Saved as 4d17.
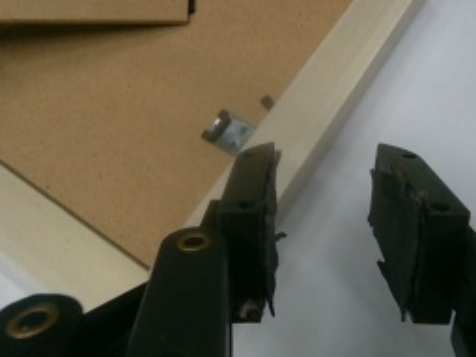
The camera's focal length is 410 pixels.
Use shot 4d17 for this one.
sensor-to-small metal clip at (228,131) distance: 6.0 inches.
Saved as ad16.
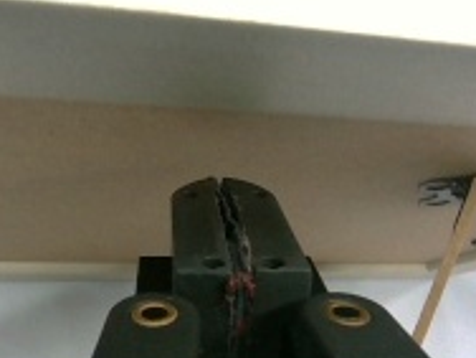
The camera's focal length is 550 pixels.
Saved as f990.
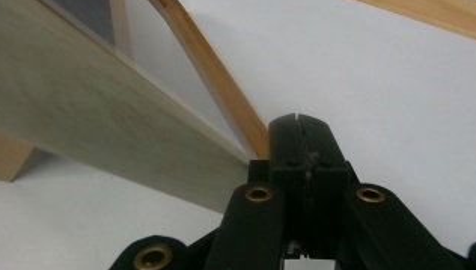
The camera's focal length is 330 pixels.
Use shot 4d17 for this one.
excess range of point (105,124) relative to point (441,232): 3.8 inches.
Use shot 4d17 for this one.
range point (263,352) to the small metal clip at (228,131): 3.1 inches.
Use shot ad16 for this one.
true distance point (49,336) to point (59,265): 1.2 inches.
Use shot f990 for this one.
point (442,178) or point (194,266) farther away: Point (442,178).
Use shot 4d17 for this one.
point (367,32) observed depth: 6.4 inches.
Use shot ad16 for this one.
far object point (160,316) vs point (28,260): Point (28,260).
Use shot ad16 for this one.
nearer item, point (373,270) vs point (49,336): Point (49,336).
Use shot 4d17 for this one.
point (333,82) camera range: 6.1 inches.
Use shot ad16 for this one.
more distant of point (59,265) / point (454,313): Point (454,313).
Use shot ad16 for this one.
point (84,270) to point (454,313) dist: 7.2 inches.
